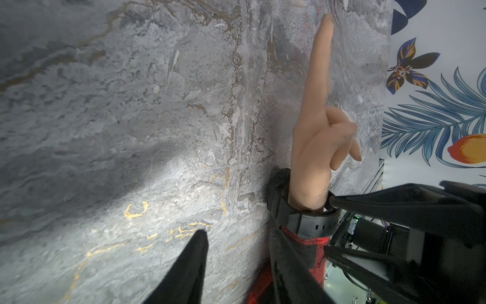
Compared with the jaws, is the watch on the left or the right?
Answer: Right.
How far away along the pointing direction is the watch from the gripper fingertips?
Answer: Close to 56 mm.
